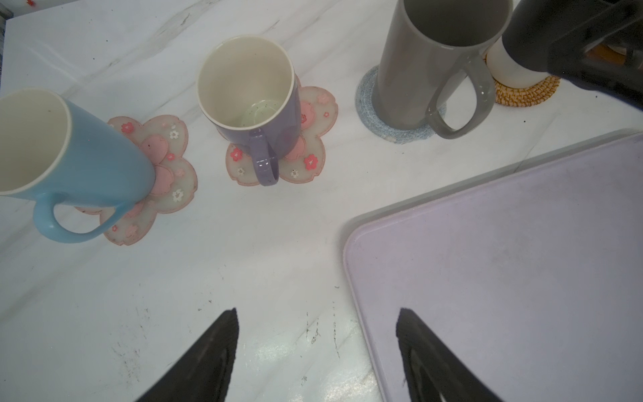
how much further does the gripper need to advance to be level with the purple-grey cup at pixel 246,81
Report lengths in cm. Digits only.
20.5

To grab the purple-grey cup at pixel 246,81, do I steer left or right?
left

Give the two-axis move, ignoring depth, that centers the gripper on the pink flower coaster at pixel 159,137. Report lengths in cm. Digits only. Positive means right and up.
-19.9, +2.1

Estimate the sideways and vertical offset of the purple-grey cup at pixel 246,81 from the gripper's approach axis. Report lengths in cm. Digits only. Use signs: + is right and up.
-7.7, +8.1

